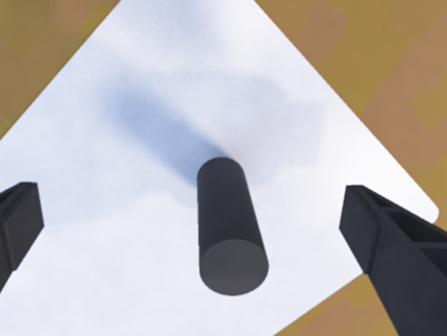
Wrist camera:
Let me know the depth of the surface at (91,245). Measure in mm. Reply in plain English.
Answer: Its depth is about 232 millimeters.
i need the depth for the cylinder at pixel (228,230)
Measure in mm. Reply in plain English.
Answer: I'd estimate 152 millimeters.
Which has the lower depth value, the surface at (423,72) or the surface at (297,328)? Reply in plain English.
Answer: Going with the surface at (423,72).
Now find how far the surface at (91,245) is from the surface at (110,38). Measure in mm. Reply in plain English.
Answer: My estimate is 118 millimeters.
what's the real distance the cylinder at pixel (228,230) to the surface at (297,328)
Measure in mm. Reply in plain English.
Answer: My estimate is 151 millimeters.
